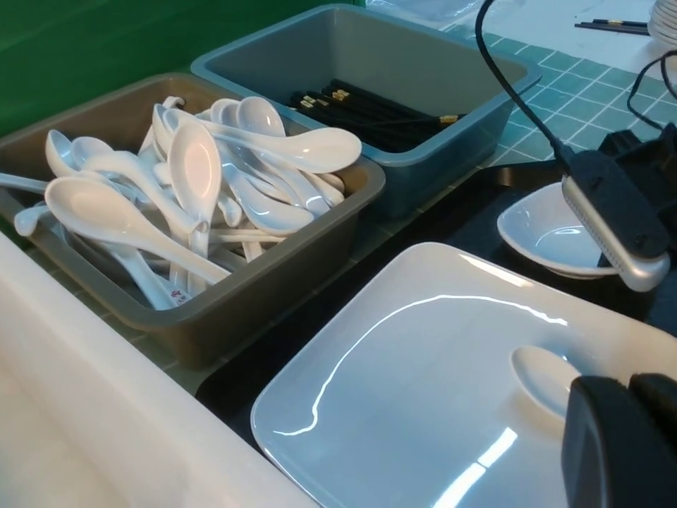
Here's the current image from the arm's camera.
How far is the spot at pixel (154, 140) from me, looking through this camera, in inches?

22.6 in or so.

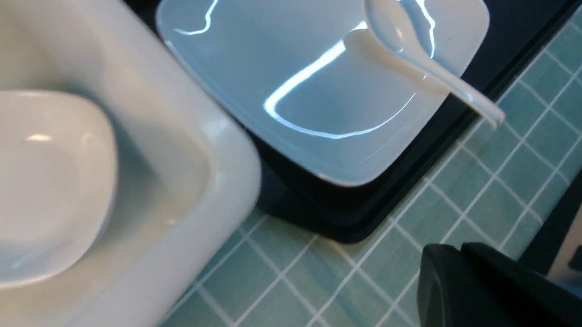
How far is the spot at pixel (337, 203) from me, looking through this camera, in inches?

13.3 in or so.

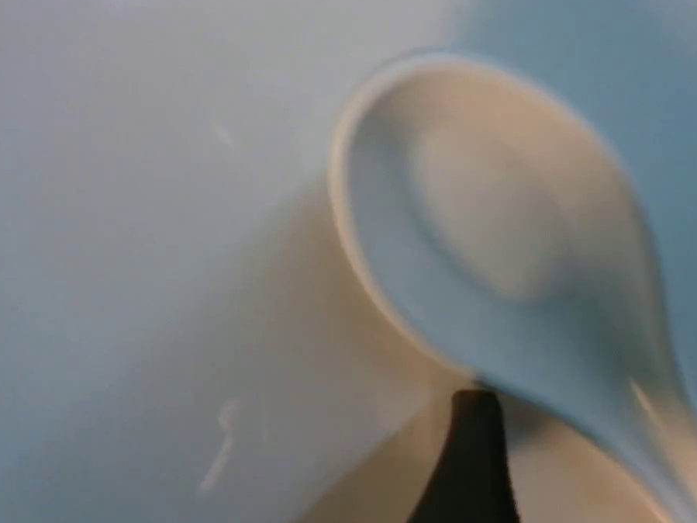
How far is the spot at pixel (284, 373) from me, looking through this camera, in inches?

4.3 in or so.

